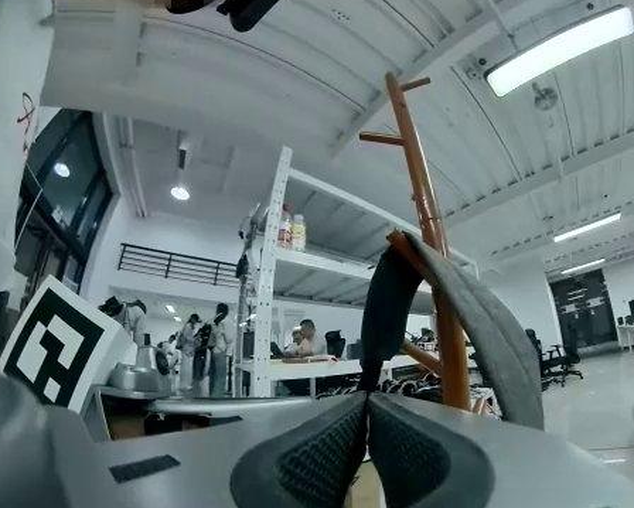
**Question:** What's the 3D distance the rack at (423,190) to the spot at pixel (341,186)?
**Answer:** 2.3 m

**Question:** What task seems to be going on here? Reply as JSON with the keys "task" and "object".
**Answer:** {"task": "hanging an item on a wooden stand or taking it off", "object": "grey and black item, possibly fabric"}

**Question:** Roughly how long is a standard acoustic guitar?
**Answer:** A standard acoustic guitar is about one metre long.

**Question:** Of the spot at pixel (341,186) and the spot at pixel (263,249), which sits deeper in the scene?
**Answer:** The spot at pixel (341,186)

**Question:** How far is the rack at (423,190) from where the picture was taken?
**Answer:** 0.3 m

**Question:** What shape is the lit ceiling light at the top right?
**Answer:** A long rectangle.

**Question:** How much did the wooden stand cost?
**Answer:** Can't tell from the photo.

